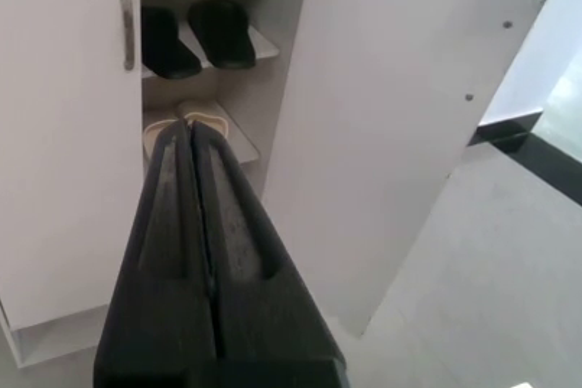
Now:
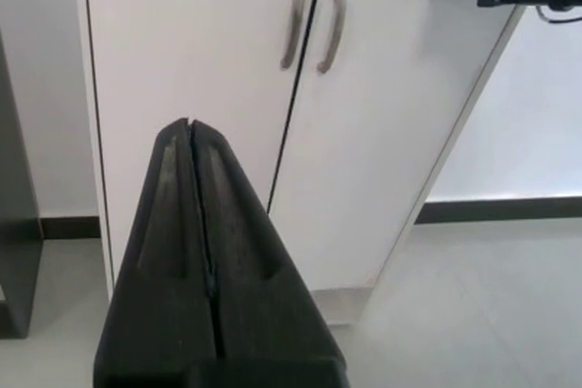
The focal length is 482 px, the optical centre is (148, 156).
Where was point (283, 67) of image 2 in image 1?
[127, 68]
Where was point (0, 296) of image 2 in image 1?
out of view
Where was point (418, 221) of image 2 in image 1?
hidden
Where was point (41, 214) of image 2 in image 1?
out of view
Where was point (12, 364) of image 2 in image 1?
out of view
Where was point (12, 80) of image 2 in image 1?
out of view
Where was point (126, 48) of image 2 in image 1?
out of view
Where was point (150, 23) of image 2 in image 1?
out of view
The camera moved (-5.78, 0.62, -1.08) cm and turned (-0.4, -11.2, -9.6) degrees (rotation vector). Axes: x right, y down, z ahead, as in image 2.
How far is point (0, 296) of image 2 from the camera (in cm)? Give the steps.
In image 1: out of view, so can't triangulate
Depth ≈ 86.2 cm
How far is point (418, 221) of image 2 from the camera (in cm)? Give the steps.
In image 1: hidden, so can't triangulate
Depth ≈ 115.8 cm
